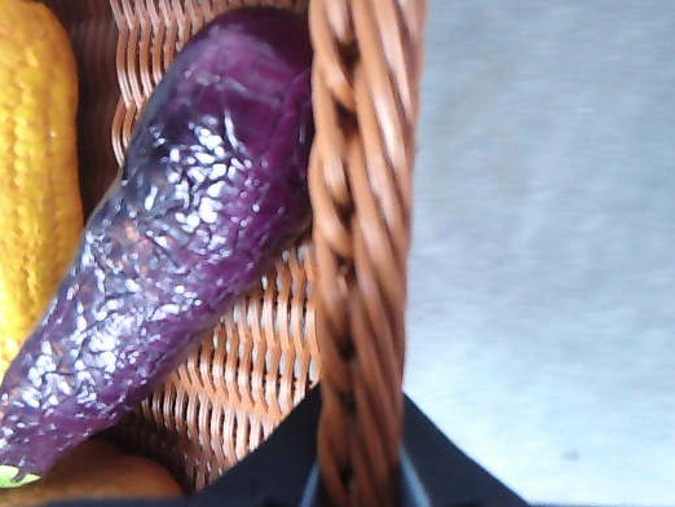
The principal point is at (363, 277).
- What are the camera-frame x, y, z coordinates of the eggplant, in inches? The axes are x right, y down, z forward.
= (-1.8, -0.2, 5.5)
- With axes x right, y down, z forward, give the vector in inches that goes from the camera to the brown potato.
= (-3.6, 2.7, 8.0)
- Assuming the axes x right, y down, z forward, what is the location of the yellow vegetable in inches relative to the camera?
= (-4.4, -1.2, 7.2)
